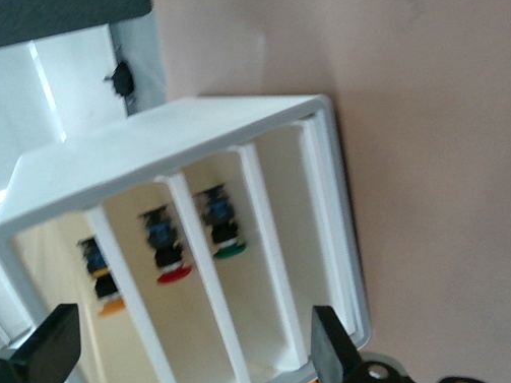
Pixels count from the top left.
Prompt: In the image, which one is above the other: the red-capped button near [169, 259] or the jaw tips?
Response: the red-capped button near [169, 259]

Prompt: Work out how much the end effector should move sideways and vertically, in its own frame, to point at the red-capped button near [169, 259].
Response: left by 44mm and down by 45mm

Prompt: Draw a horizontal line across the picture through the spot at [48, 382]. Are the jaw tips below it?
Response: no

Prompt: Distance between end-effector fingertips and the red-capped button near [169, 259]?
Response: 253mm

